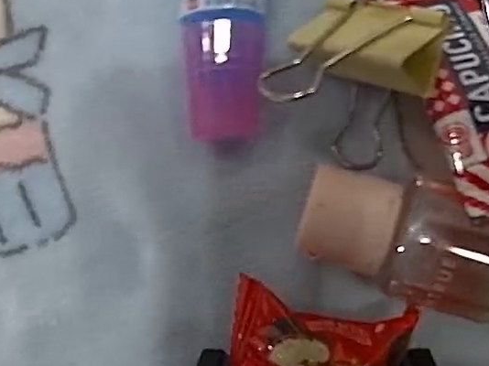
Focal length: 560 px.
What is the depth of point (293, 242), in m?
0.115
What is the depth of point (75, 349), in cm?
11.2
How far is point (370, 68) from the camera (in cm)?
10.2
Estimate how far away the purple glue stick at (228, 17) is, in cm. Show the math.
Real size ≈ 1.7 cm
Edges: (180, 17), (266, 17)
Apparent size = 266 − 180 = 86 px
Depth = focal length × real size ÷ apparent size = 560 × 1.7 ÷ 86 = 11.1 cm
